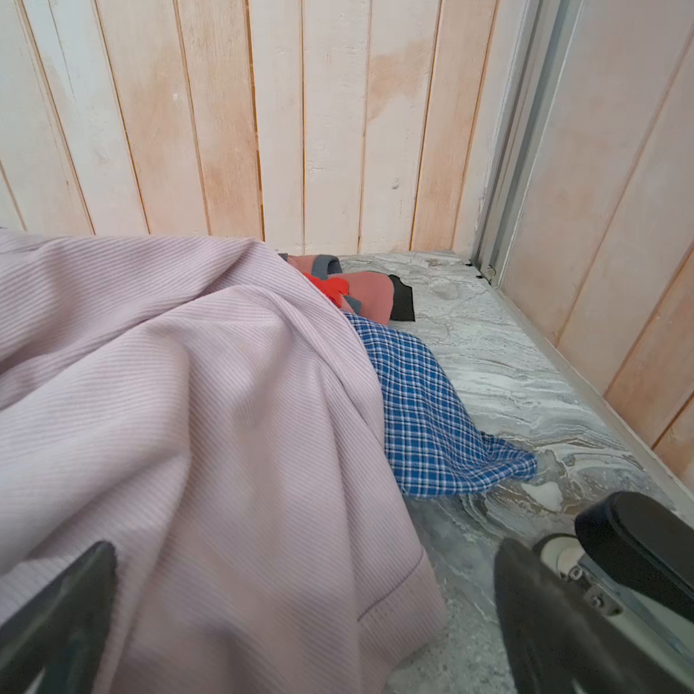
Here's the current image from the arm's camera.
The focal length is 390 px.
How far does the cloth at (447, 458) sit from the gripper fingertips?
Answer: Approximately 132 mm
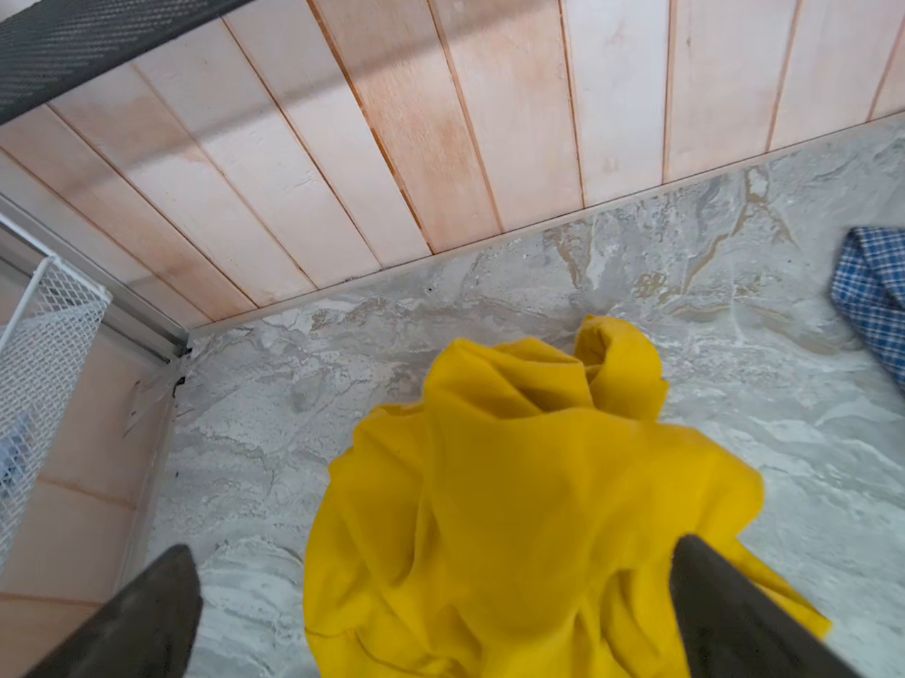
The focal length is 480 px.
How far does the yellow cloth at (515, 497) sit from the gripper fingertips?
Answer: Approximately 87 mm
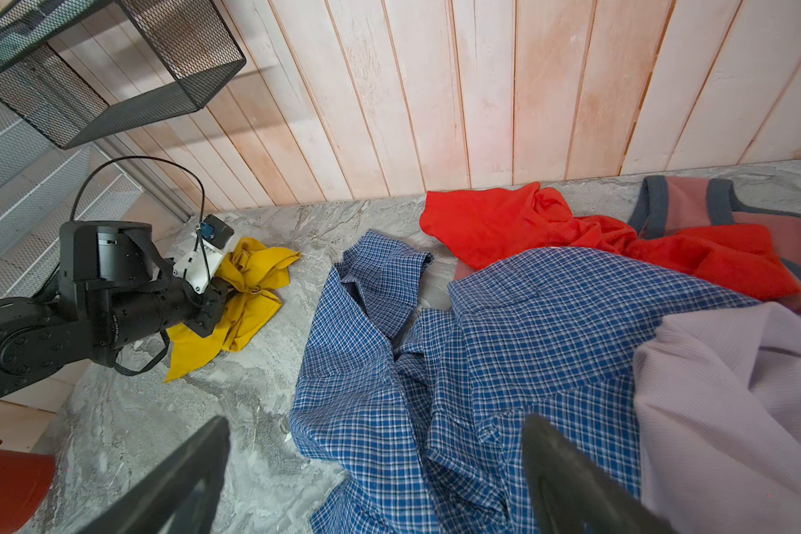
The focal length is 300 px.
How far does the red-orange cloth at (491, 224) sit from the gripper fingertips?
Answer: Approximately 361 mm
